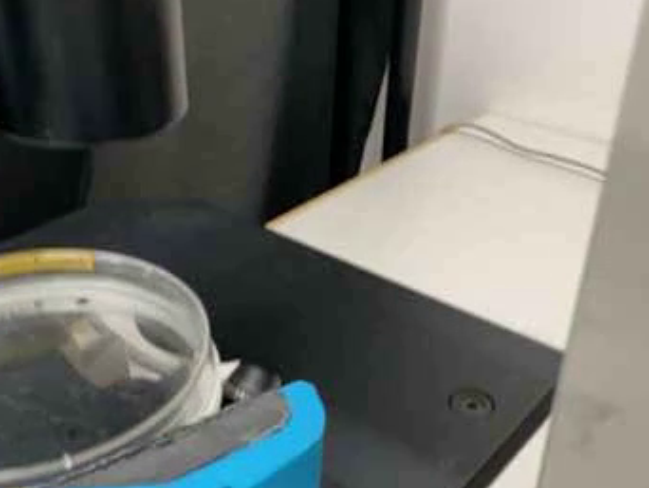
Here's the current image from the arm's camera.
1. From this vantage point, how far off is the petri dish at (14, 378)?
221 millimetres
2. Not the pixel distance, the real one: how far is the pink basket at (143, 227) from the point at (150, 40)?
No pink basket in view
